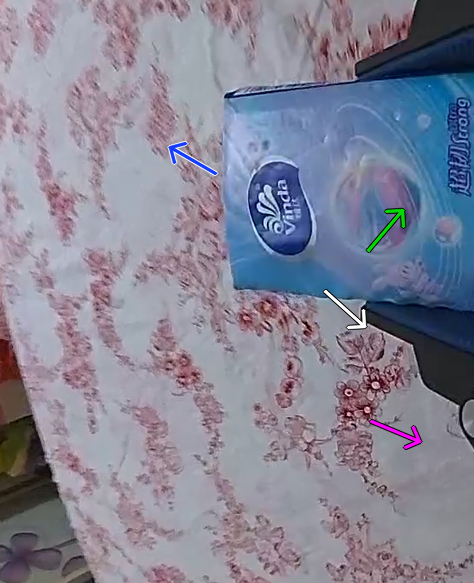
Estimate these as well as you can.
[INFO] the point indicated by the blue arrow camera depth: 21 cm
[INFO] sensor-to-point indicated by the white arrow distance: 17 cm
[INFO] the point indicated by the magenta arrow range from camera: 17 cm
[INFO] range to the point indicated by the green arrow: 9 cm
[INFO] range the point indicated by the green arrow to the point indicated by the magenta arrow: 10 cm
